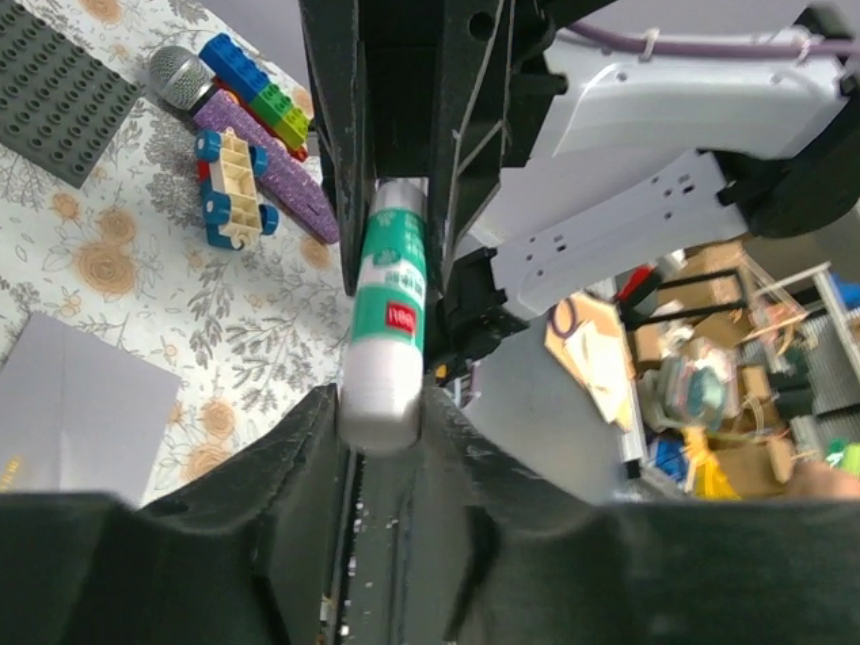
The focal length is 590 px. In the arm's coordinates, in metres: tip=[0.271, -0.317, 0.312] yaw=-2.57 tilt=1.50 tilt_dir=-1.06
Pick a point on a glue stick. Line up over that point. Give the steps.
Glue stick: at (381, 380)
Where the gripper would land: (378, 398)
Gap right in the picture ≈ -0.009 m
Gap up in the picture ≈ -0.003 m
Picture right, in the arm's axes = (cos(yaw), sin(yaw)) = (cos(-2.57), sin(-2.57)) = (-0.841, -0.541)
Picture up, in the arm's axes = (-sin(yaw), cos(yaw)) = (0.541, -0.841)
Move = gap right × picture right + gap up × picture up = -0.009 × (-0.841, -0.541) + (-0.003) × (0.541, -0.841) = (0.006, 0.007) m
New position = tip + move = (0.271, -0.317) + (0.006, 0.007) = (0.277, -0.310) m
Length of the move = √(0.006² + 0.007²) = 0.009 m
Lined up before the move (within 0.02 m)? 0.009 < 0.02, so yes
